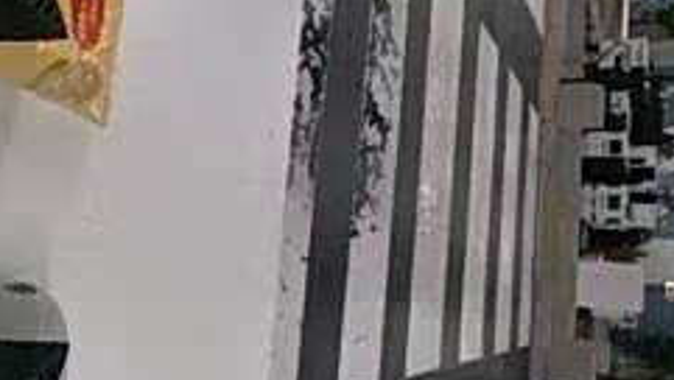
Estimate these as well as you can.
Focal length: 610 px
Where along the depth axis is the surface at (563, 171), counting from the camera? Use metres. No need to be exact.
Answer: Roughly 7.0 m
Tell me the distance between the camera and the surface at (529, 93). Use metres. No need to be exact.
Answer: Roughly 5.7 m
which one closer to camera, the surface at (658, 272) or the surface at (574, 247)?
Answer: The surface at (574, 247)
How far away from the viewer does the surface at (138, 356) sit? Use metres. No need to be exact.
Answer: Roughly 0.4 m
Are the camera and the surface at (381, 356) more than 6 m apart? Answer yes or no.
Answer: No
Distance of the surface at (563, 171) relative to the surface at (381, 356)? Use metres. No need to be exact.
Answer: Roughly 5.0 m
